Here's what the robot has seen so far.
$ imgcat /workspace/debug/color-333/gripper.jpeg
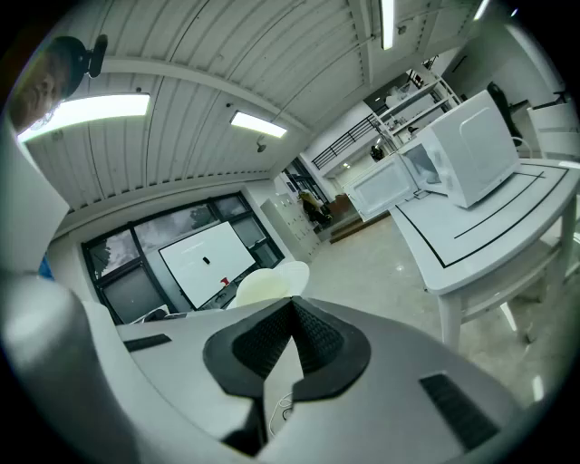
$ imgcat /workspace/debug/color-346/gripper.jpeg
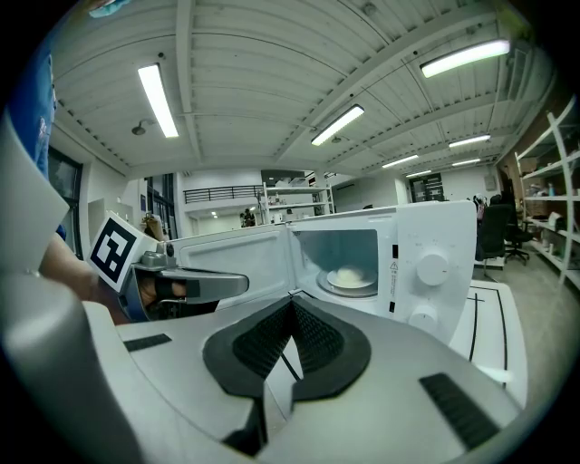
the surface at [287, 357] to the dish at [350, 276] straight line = 0.26m
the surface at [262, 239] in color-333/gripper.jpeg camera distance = 3.52m
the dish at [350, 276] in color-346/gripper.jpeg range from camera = 0.36m
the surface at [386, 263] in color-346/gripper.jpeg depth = 0.19m
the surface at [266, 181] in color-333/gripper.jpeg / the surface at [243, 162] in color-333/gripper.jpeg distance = 1.24m
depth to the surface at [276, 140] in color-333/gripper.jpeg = 2.92m
